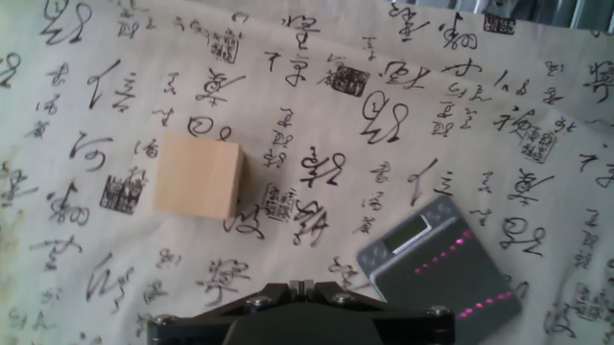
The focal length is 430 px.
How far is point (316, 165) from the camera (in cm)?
39.7
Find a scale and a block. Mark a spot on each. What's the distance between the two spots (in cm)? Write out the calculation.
Scale: at (427, 264), depth ≈ 38.6 cm
Block: at (201, 162), depth ≈ 33.6 cm
Offset across the image ≈ 20.9 cm
Depth offset = 38.6 - 33.6 = 5.0 cm
Distance = √(offset across the image² + depth offset²) = √(20.9² + 5.0²) = 21.5 cm
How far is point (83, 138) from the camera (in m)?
0.387
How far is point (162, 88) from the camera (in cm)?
39.7
